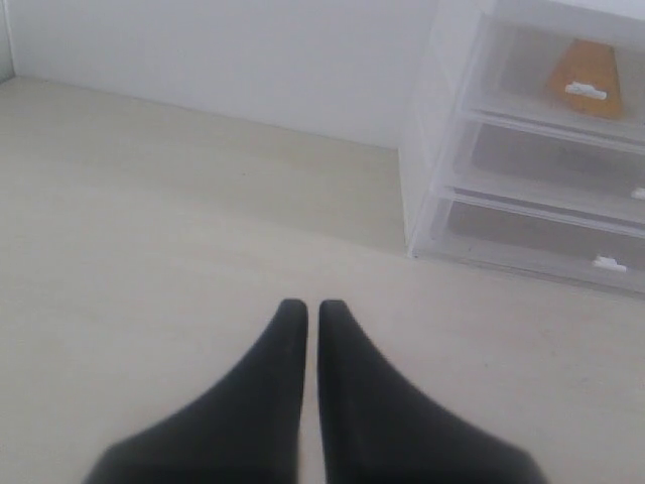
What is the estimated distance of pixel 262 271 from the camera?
0.414m

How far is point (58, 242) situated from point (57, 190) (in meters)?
0.083

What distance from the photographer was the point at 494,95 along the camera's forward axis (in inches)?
15.33

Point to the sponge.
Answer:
[583, 68]

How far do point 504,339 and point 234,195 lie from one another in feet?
0.941

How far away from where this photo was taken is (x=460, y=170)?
42.5cm

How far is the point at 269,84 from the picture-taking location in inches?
25.30

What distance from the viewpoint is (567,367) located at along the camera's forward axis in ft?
1.252

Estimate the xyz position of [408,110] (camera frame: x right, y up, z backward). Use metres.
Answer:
(0.113, 0.140, -0.635)

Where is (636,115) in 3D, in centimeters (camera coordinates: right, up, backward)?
(24.2, 8.0, -38.4)

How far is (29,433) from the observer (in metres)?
0.270

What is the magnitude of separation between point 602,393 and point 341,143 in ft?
1.368

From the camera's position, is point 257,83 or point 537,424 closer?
point 537,424

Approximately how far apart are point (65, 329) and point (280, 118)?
1.352ft

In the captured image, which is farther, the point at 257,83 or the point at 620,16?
the point at 257,83

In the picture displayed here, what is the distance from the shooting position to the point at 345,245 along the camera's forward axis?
466 mm

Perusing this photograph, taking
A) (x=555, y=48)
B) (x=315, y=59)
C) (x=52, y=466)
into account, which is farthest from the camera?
(x=315, y=59)

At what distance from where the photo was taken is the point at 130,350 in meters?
0.326
